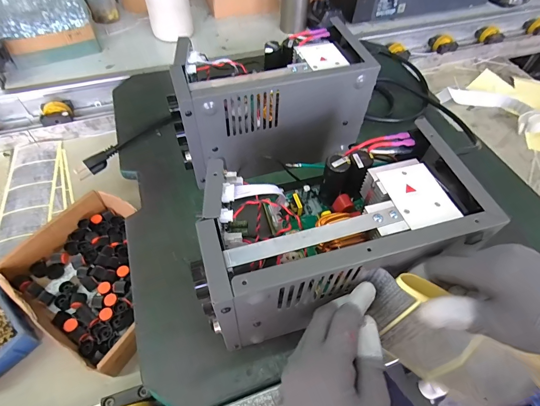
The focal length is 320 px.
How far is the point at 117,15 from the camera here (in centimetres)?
77.9

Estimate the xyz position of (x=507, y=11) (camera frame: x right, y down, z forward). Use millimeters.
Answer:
(668, -539, 901)

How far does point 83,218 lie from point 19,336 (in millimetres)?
176

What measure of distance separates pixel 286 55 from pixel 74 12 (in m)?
0.501

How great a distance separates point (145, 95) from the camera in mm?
568

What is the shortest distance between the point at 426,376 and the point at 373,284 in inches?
3.75

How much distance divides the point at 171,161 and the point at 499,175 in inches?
21.18

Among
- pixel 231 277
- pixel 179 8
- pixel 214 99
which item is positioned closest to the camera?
pixel 231 277

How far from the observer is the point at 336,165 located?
1.050 feet

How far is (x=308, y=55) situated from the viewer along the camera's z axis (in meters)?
0.434

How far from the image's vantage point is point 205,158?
422 millimetres

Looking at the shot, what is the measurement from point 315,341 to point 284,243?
78mm

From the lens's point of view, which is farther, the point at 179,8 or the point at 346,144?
the point at 179,8

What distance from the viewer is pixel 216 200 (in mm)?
274

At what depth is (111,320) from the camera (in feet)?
1.390

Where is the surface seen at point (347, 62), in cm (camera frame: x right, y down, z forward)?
(10.2, -18.6, 42.2)

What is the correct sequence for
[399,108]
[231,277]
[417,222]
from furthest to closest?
[399,108], [417,222], [231,277]

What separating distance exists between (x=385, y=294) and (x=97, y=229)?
0.443 m

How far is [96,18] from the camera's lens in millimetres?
765

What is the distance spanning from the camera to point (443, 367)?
10.50 inches

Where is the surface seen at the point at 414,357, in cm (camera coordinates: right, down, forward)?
(12.6, 13.5, 27.9)

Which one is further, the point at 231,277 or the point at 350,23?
the point at 350,23

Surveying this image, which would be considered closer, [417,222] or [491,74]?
[417,222]
